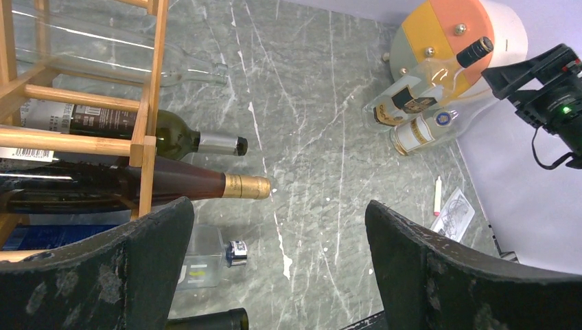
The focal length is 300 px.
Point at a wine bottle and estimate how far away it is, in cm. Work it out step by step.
Position in the image: (423, 89)
Opposite edges: (418, 64), (437, 102)
Span in the image = √((437 − 418)² + (102 − 64)²) = 42 px
Physical span ≈ 8.1 cm
Distance from the camera = focal length × physical span ÷ span in the image = 300 × 8.1 ÷ 42 = 57.9 cm
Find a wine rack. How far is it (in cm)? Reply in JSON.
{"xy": [27, 86], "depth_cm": 27.3}
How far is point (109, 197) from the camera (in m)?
0.280
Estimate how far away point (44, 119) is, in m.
0.288
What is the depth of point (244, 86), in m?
0.569
